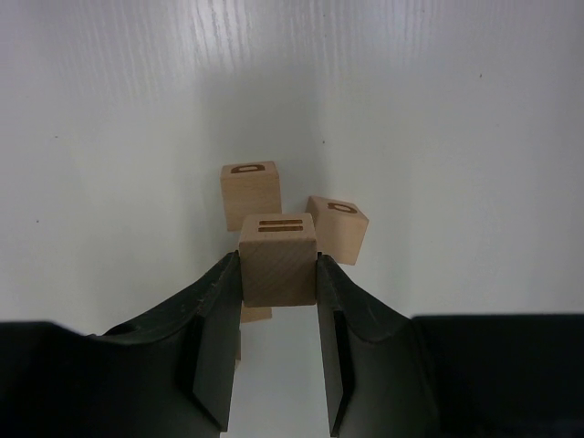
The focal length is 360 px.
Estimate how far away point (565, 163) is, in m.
0.237
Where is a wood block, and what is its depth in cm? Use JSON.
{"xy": [276, 242], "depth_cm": 13.3}
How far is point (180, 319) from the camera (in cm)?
8.2
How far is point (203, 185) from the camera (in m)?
0.209
